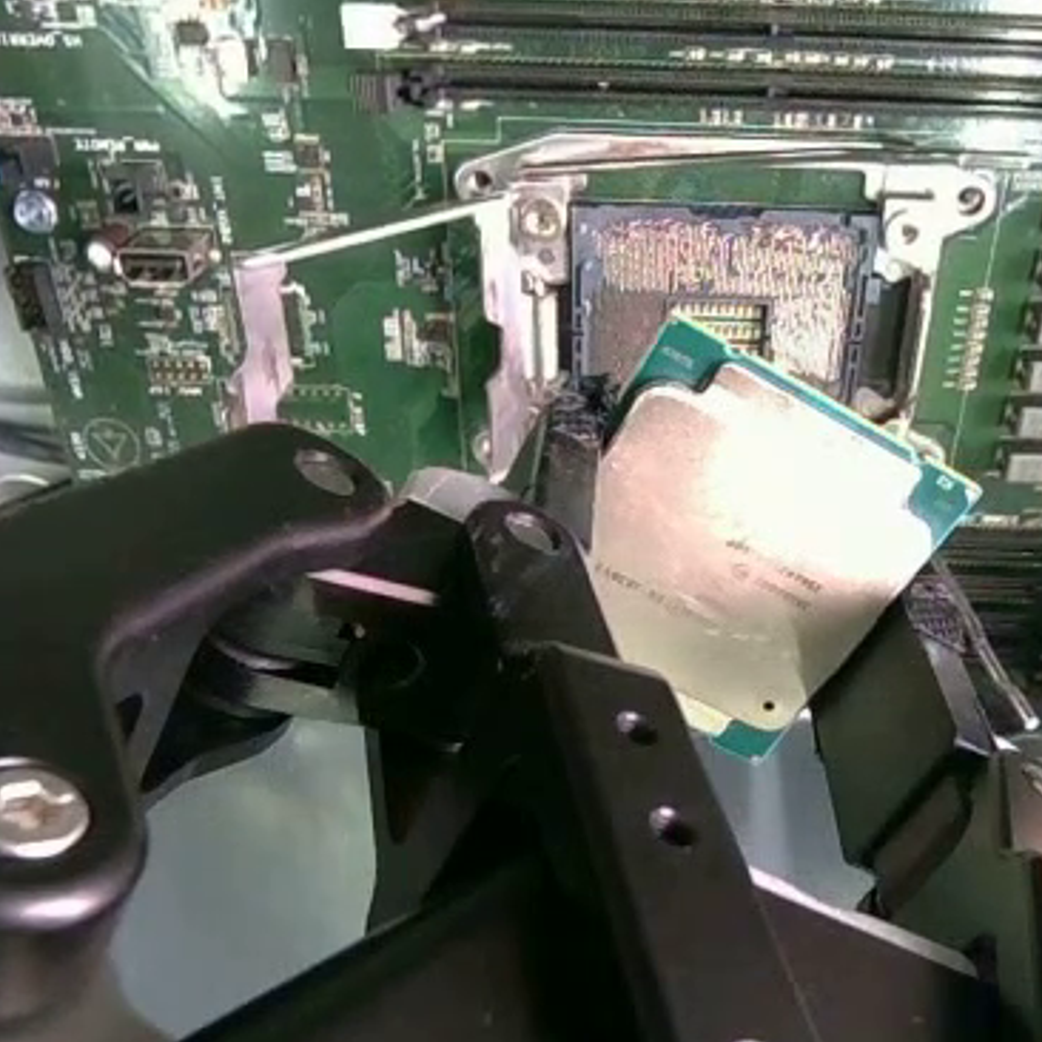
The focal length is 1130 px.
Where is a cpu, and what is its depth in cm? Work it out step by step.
Pixel: (787, 505)
Endpoints: (598, 466), (870, 627)
Size in pixels = √((870 − 598)² + (627 − 466)²) = 316 px
True size ≈ 4.1 cm
Distance = focal length × true size ÷ size in pixels = 1130 × 4.1 ÷ 316 = 14.7 cm
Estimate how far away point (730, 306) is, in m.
0.226
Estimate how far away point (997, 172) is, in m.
0.212
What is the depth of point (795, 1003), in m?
0.070
